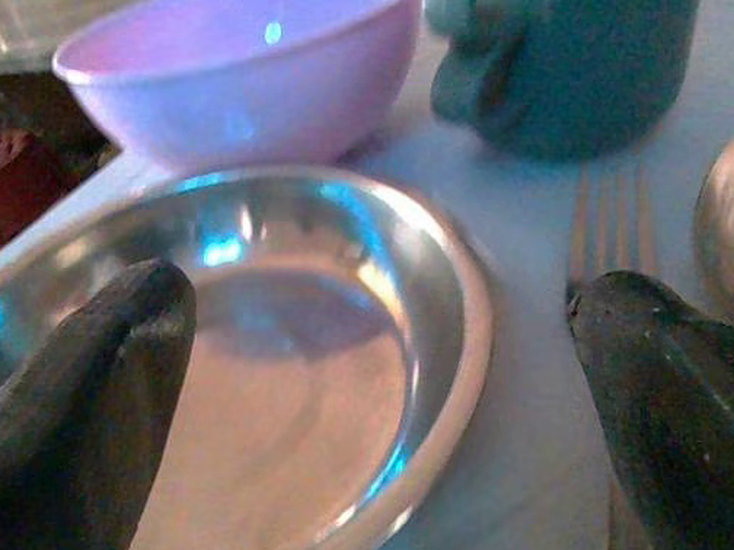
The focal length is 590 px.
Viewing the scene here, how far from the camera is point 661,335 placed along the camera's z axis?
0.249 feet

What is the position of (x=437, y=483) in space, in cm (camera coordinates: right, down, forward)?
(1.5, 4.3, 12.4)

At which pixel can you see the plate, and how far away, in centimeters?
[258,400], 15.2 centimeters

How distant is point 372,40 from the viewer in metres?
0.187

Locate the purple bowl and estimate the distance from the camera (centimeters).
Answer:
(243, 58), 17.0 centimeters

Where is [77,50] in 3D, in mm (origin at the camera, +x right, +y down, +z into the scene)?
(-121, -94, 237)

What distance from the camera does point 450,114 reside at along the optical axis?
0.575 feet

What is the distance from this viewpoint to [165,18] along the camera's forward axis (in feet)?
0.866

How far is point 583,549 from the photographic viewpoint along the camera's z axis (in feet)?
0.350

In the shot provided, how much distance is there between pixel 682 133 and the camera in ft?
0.681

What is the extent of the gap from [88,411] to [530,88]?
0.515 feet

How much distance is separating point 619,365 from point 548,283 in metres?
0.079

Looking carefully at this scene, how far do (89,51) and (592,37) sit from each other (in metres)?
0.198

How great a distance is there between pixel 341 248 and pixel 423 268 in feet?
0.107

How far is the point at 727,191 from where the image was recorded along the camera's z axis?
6.11 inches

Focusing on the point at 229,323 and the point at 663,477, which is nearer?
the point at 663,477

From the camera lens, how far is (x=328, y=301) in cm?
17.1

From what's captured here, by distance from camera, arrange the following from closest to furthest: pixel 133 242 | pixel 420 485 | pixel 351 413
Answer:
pixel 420 485
pixel 351 413
pixel 133 242

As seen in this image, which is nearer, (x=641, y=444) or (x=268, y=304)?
(x=641, y=444)
